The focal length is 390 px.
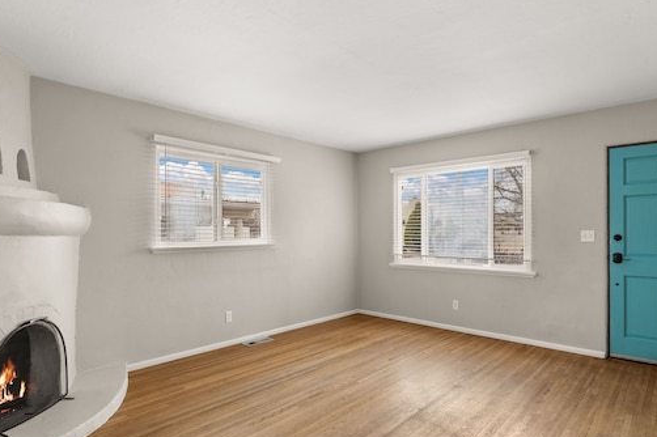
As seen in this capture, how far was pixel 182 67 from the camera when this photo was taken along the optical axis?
308 cm

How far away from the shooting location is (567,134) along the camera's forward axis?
425 centimetres

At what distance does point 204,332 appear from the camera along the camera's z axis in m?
4.28

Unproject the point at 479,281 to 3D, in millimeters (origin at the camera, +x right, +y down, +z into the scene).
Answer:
(1912, 806, 4876)

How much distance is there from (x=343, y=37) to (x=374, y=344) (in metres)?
3.28

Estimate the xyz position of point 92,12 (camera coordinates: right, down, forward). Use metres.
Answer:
(-1.36, -1.18, 2.32)

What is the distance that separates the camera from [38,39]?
265cm

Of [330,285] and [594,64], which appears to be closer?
[594,64]

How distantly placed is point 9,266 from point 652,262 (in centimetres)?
532

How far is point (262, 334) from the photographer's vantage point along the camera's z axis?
4.84 m

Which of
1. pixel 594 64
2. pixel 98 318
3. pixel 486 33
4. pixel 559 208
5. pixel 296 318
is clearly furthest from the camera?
pixel 296 318

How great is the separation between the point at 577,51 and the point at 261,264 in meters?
3.77

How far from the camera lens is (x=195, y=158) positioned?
4.28 m

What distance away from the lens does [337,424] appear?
2.63 metres

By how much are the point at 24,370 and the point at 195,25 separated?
8.24ft

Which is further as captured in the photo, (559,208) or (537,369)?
(559,208)

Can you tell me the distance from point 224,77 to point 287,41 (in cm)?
85

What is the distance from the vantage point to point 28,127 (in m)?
3.08

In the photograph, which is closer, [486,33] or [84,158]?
[486,33]

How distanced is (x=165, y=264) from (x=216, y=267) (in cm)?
58

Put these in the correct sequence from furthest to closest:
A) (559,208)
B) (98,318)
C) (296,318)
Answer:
(296,318)
(559,208)
(98,318)

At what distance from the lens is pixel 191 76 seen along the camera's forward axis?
3.25 m

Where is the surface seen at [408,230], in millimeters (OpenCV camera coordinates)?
(1181, 188, 5692)
